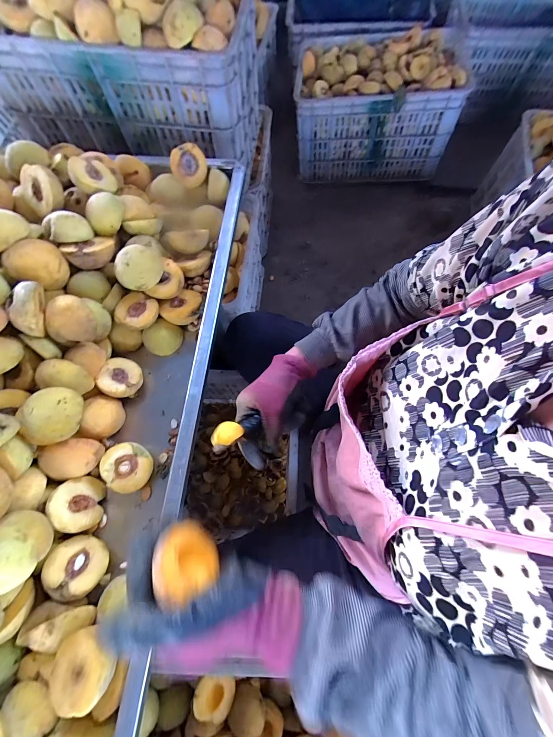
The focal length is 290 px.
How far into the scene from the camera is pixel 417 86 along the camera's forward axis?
91.1cm

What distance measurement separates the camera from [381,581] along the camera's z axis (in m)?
0.348

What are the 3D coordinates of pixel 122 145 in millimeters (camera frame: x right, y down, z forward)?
(-348, -505, 653)

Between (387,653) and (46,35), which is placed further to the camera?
(46,35)

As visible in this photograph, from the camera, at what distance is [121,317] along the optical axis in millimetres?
437

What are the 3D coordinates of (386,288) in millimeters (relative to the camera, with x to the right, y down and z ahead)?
(141, -103, 371)

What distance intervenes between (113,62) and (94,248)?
0.367m

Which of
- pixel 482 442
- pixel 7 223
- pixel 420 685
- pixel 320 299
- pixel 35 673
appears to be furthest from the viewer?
pixel 320 299

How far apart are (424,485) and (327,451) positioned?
192 mm

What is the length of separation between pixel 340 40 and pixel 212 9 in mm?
842

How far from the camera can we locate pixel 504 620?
176 mm

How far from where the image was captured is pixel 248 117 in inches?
26.96

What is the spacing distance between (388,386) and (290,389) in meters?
0.122

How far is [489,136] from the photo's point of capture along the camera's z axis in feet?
3.715

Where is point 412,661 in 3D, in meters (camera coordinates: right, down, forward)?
(0.106, 0.228, 0.224)

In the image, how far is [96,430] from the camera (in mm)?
411

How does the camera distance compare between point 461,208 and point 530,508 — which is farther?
point 461,208

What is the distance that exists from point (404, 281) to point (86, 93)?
0.706 meters

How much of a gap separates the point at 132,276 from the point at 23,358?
6.99 inches

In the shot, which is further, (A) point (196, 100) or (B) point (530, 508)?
(A) point (196, 100)

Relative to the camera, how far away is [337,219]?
1.101 meters

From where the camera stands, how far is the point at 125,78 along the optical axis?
0.522m

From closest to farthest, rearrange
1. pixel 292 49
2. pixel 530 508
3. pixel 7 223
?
pixel 530 508
pixel 7 223
pixel 292 49
